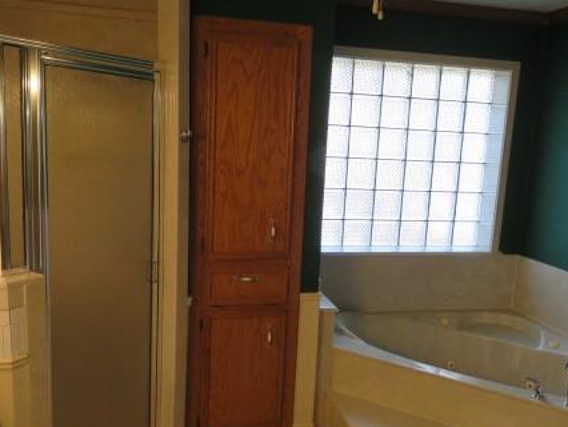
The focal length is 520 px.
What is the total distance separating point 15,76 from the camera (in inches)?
66.5

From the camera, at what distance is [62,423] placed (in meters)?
1.99

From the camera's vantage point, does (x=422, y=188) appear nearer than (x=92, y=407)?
No

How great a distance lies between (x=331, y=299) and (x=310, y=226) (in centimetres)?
95

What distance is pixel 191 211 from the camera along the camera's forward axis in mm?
2392

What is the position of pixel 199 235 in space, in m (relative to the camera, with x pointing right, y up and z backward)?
(-0.39, -0.10, -2.41)

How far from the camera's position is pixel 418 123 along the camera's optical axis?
342 centimetres

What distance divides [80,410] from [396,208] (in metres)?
2.27

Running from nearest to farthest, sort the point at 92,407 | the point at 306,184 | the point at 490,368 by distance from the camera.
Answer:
1. the point at 92,407
2. the point at 306,184
3. the point at 490,368

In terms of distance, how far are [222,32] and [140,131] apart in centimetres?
59

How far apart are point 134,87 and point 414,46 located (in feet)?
6.18

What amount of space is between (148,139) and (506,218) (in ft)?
8.25

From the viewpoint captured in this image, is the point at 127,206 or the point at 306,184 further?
the point at 306,184

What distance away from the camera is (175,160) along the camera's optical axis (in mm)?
2212

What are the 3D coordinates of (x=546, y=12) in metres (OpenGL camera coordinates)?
(1.63, 1.25, -3.30)

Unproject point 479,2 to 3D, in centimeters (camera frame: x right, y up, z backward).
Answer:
(116, 125, -314)

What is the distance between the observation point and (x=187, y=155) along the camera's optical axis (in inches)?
90.4

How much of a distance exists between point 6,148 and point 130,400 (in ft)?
3.94

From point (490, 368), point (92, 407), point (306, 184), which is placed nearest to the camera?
point (92, 407)

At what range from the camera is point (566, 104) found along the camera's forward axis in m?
3.23

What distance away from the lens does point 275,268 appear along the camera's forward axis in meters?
2.52

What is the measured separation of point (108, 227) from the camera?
204 centimetres

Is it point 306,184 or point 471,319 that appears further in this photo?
point 471,319
